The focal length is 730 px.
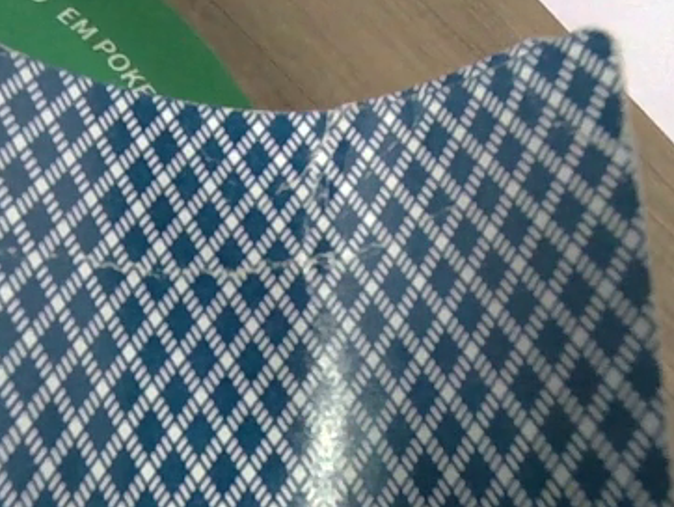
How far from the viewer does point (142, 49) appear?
0.36m

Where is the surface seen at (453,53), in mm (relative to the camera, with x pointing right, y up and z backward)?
(72, 125, -467)

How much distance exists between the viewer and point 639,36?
50.3 cm

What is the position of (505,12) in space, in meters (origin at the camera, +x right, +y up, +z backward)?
(0.113, 0.163, -0.507)

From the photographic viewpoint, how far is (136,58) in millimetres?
359

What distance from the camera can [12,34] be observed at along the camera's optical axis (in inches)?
13.19

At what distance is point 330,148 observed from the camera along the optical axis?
0.210ft

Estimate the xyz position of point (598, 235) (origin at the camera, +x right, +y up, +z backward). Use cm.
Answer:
(1.9, 0.1, -5.5)

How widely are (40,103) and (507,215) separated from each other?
0.124 feet

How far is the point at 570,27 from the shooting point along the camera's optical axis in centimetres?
52.9

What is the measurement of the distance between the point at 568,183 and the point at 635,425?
1.8cm

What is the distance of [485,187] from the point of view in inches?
2.30

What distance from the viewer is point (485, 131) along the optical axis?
2.35 inches

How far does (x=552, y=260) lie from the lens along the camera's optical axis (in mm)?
56
